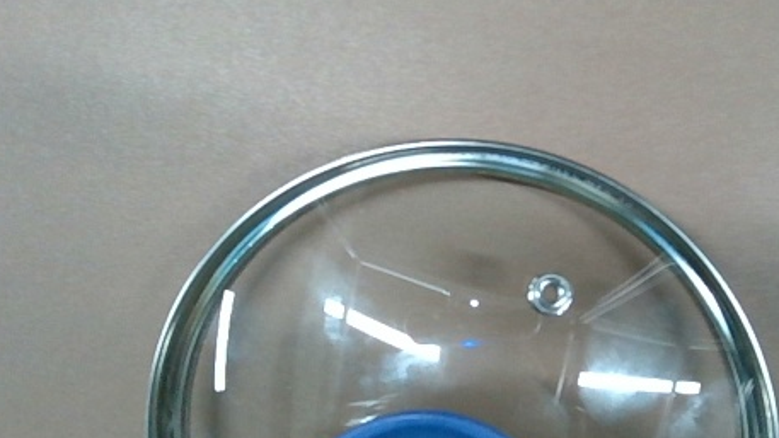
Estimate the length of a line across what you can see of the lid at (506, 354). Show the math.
Actual size ≈ 16.1 cm
Endpoints: (164, 330), (766, 373)
Size in the image = √((766 − 164)² + (373 − 330)²) = 604 px
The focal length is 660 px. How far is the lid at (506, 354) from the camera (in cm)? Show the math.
Depth = focal length × actual size / size in the image = 660 × 16.1 / 604 = 17.6 cm
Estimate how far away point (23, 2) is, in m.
0.190
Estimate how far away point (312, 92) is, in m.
0.189
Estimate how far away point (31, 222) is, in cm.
19.8
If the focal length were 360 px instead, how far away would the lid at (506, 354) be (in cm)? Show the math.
Depth = focal length × actual size / size in the image = 360 × 16.1 / 604 = 9.6 cm
